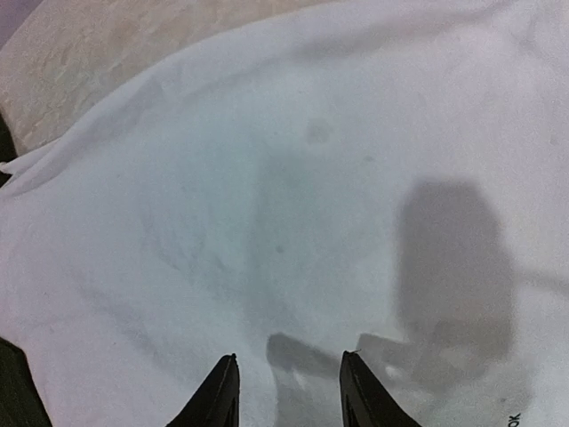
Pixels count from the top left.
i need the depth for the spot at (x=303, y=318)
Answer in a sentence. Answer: It's about 4.6 in away.
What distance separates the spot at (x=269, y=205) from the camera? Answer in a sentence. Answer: The spot at (x=269, y=205) sits about 4.9 in away.
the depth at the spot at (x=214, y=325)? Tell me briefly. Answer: Estimated at 5.0 in.
